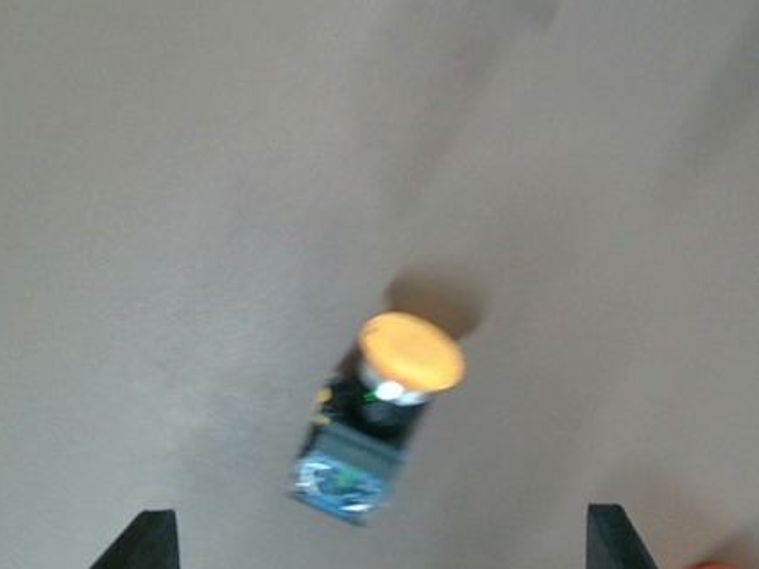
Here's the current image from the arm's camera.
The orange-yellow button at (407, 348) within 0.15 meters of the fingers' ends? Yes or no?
Yes
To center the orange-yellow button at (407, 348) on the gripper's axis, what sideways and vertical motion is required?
0.002 meters to the right, then 0.024 meters up
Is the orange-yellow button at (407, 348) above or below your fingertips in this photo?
Above
